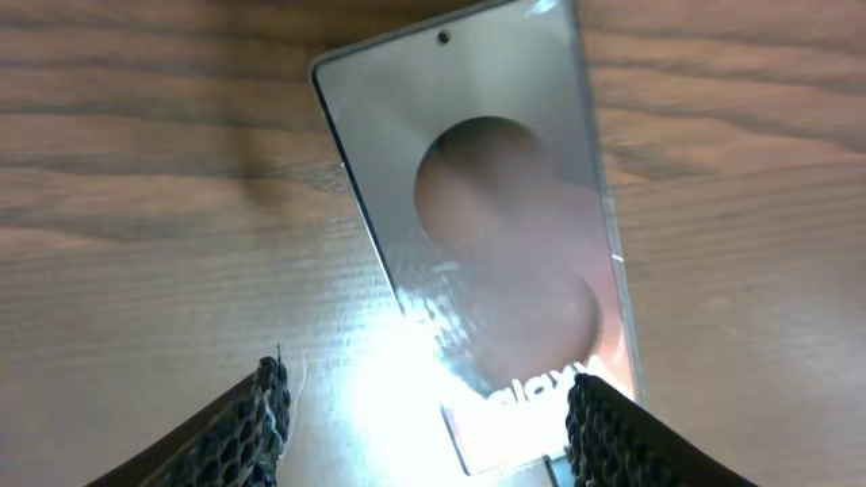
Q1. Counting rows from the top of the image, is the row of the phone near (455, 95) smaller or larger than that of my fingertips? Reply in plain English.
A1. The row number is smaller for the phone near (455, 95).

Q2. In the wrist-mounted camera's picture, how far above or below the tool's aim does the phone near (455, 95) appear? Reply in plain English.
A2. The gripper's vertical error to the phone near (455, 95), expressed in its own frame, is 5.4 cm up.

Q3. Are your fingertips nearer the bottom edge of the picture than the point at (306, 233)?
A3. Yes.

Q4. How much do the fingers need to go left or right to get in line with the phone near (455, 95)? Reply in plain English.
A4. The arm's lateral step to align the jaws with the phone near (455, 95) is 0.6 cm to the right.

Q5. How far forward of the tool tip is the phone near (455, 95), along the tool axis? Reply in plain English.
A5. The approach depth from the fingertips to the phone near (455, 95) is about 6.5 cm.

